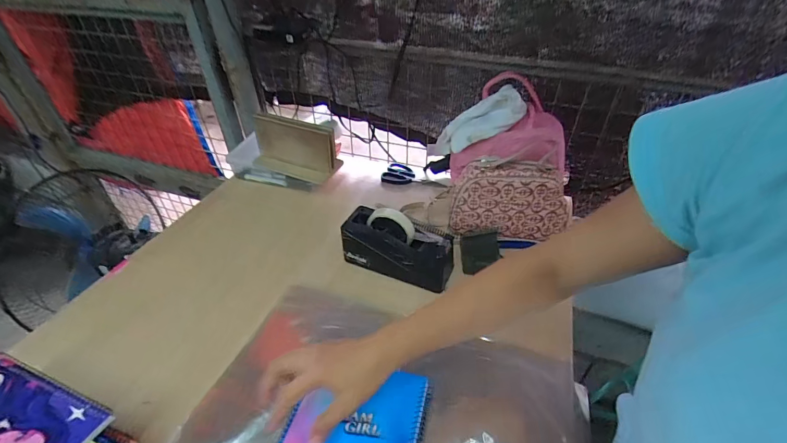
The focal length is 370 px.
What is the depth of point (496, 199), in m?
0.704
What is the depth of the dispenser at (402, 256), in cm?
67.1
